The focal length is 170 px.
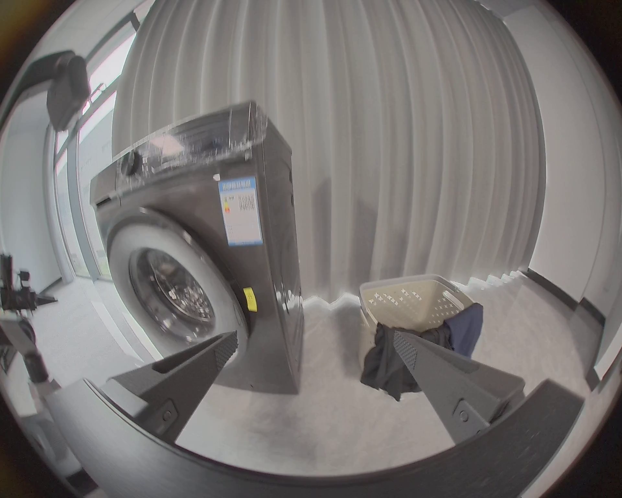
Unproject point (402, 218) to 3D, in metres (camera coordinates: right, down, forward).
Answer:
(0.481, -0.163, 0.821)

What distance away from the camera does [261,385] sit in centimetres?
48.5

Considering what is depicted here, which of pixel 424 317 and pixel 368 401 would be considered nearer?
pixel 368 401

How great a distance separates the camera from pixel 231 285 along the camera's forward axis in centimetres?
30.4

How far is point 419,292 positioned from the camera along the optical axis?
0.626m

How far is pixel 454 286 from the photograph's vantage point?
51.4cm

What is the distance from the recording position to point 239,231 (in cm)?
28.0

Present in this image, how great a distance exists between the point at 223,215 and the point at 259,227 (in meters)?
0.067

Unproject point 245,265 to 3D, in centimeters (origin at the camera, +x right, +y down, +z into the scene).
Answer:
(-12.3, 3.0, 30.5)

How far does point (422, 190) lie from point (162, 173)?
3.424 feet

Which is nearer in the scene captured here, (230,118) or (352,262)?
(230,118)

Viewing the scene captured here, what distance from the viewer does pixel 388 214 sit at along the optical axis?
2.786 feet

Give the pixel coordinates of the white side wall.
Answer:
(571, 214)

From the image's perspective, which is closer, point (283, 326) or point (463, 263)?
point (283, 326)

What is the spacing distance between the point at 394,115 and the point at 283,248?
85.5 centimetres

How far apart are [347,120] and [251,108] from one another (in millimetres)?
680

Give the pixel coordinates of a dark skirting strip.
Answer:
[550,287]

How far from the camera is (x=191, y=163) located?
0.228 meters

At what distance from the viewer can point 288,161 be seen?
50.3cm
